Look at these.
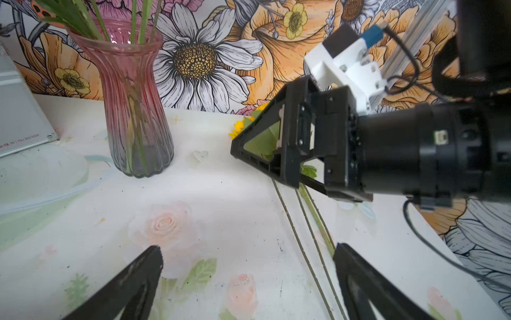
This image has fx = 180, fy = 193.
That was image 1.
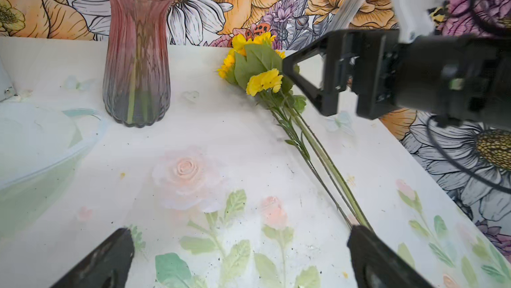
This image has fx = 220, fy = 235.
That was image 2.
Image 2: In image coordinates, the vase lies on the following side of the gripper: left.
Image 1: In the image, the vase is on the left.
